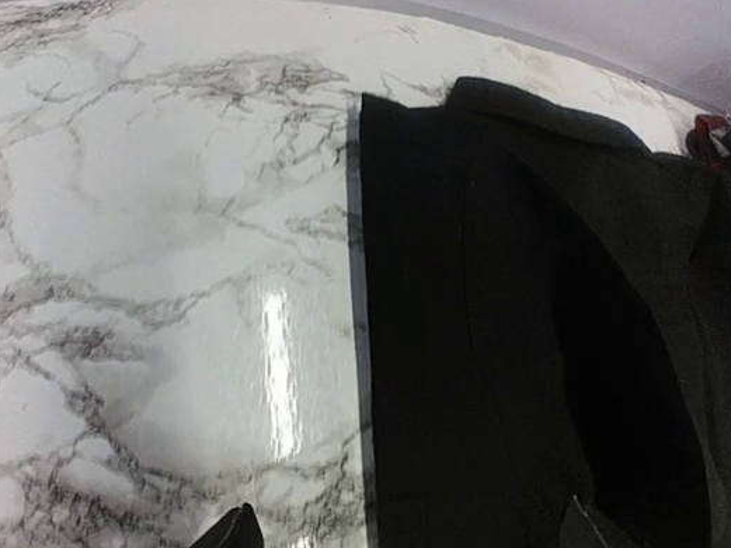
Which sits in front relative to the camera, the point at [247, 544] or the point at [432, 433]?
The point at [247, 544]
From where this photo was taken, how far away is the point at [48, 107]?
20.4 cm
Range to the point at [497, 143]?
26.5 cm
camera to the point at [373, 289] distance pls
22.3 cm
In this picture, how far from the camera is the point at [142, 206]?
20.8 cm
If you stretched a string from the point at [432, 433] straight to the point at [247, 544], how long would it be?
13.9 cm
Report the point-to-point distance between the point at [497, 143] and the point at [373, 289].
11.9 cm
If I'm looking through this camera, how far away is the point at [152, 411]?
18.5 cm
